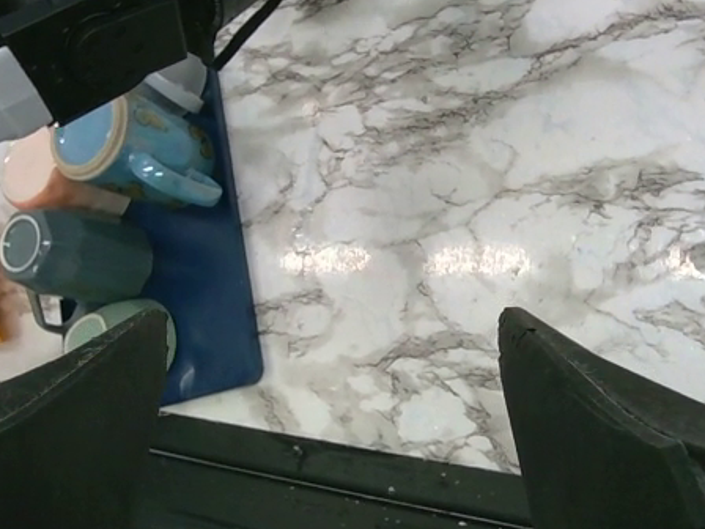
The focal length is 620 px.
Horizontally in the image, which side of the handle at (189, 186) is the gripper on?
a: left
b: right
b
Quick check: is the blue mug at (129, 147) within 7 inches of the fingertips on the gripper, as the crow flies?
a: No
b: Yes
a
